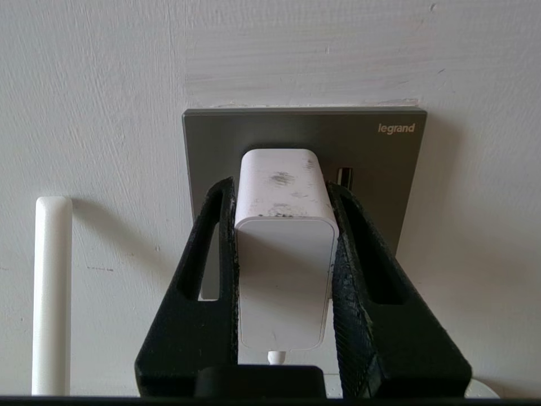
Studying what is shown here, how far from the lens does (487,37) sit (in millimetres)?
125

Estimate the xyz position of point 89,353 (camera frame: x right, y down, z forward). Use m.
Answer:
(-0.095, 0.079, 0.185)

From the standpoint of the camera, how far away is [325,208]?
10.4 cm

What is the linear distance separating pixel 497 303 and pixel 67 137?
201 millimetres

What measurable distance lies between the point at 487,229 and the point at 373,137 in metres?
0.07

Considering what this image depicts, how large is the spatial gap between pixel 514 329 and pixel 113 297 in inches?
7.60

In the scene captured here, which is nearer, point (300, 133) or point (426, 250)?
point (300, 133)

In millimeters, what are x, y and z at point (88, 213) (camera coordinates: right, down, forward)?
(-77, 5, 151)

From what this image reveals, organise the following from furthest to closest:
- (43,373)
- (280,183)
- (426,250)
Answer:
(426,250), (43,373), (280,183)

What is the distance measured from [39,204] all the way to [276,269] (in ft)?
0.34

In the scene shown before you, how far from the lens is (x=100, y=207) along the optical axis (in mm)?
150

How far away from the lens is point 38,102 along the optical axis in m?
0.13

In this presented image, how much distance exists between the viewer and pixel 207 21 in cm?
12.1

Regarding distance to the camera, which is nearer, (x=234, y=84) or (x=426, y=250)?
(x=234, y=84)

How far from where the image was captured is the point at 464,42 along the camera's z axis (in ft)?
0.41

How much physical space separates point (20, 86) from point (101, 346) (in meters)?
0.13

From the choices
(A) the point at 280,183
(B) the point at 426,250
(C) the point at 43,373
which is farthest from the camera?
(B) the point at 426,250

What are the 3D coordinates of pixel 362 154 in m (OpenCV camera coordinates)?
(0.033, -0.017, 0.134)

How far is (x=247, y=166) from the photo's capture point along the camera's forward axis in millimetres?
125

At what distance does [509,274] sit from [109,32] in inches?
7.47

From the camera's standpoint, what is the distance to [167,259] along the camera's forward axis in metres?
0.16

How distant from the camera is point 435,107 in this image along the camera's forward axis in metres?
0.13

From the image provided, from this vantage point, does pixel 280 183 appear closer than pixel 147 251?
Yes
